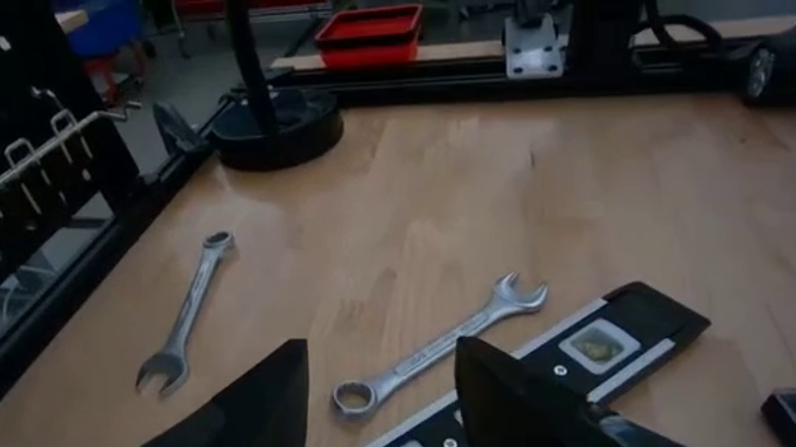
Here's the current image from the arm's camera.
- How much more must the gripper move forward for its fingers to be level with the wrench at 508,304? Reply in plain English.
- The approach depth from the fingertips to the wrench at 508,304 is about 16.2 cm.
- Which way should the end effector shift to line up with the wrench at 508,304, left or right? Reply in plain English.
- To center on the wrench at 508,304, the arm must translate right.
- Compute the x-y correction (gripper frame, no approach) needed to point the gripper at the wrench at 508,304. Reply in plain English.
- The alignment correction needed for the wrench at 508,304 in gripper coordinates is 8.8 cm right and 5.5 cm down.
